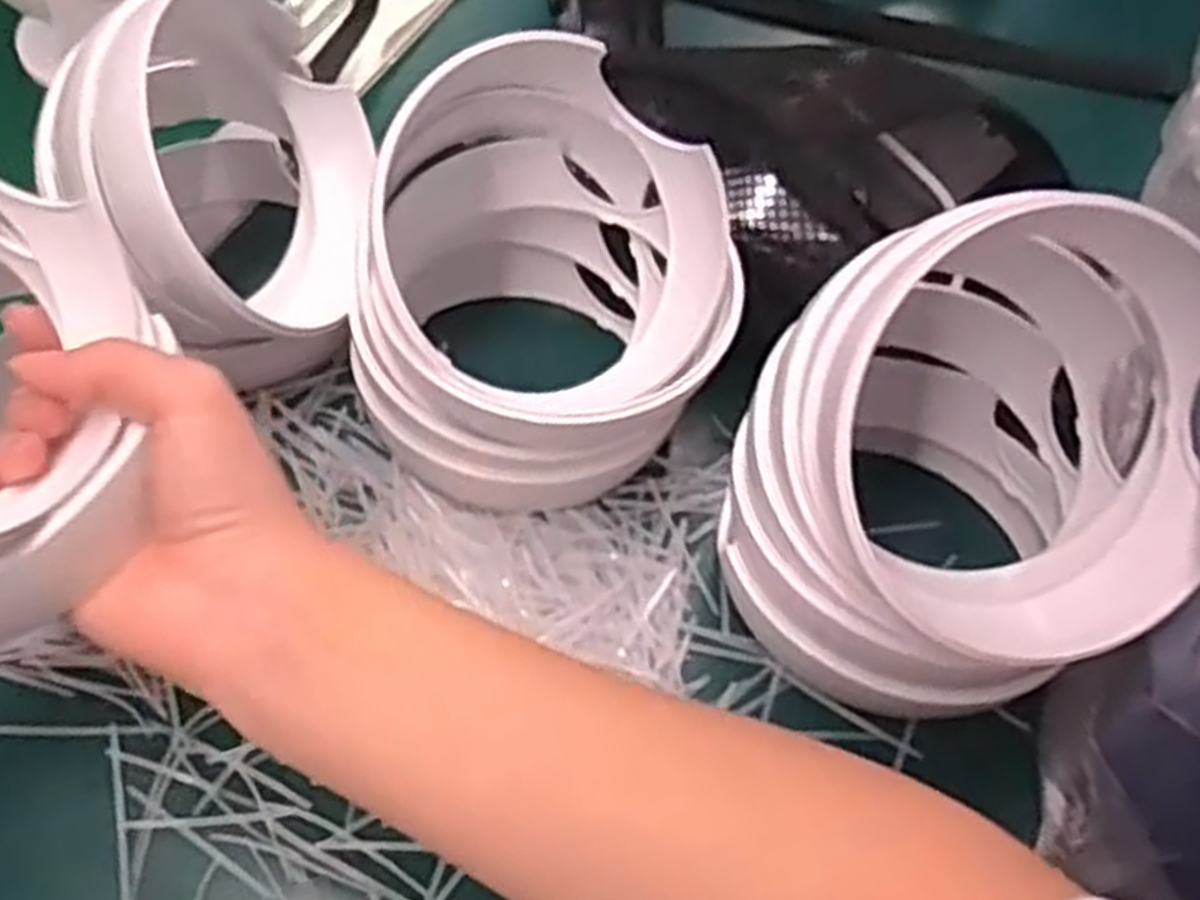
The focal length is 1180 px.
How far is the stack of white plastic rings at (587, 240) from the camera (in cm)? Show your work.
Edges: (546, 29), (546, 511)
Real size ~ 15.8 cm
Size in pixels = 511 - 29 = 482 px
Distance from the camera = focal length * real size / size in pixels = 1180 * 15.8 / 482 = 38.7 cm
